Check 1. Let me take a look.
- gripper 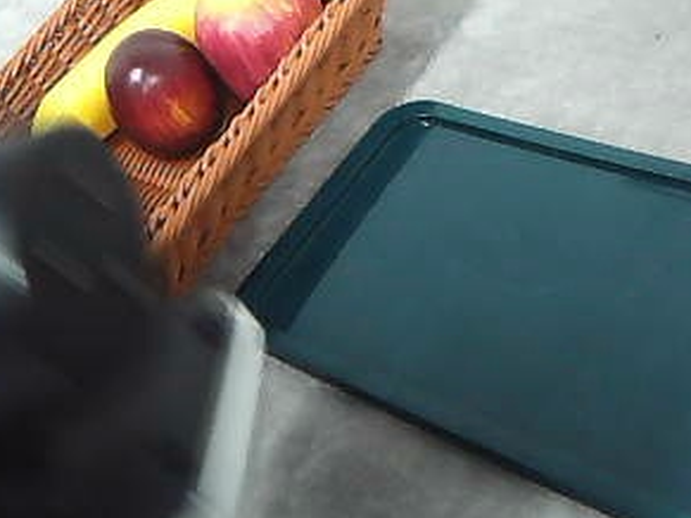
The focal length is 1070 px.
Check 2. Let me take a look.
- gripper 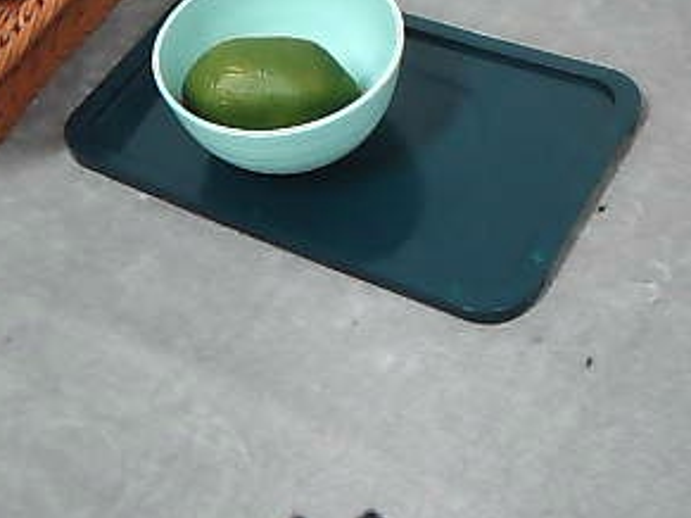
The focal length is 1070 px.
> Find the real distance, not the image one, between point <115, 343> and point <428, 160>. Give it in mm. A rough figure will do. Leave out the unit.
175
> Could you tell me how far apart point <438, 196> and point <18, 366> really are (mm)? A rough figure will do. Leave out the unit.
211
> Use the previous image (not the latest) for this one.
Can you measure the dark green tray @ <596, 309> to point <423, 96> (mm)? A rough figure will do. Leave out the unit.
178
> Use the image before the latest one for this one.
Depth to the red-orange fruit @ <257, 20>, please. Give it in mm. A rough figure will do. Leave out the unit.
546
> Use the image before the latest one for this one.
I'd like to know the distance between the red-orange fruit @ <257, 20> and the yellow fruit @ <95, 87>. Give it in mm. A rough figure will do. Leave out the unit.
103
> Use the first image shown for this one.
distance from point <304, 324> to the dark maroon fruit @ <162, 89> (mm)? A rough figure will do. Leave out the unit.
151
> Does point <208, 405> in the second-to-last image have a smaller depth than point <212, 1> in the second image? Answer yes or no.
Yes
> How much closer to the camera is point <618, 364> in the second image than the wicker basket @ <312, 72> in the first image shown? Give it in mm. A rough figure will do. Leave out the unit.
92
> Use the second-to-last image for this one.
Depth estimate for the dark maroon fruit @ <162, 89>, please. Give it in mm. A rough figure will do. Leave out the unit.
551
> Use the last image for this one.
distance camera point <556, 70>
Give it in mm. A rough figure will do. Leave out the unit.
551
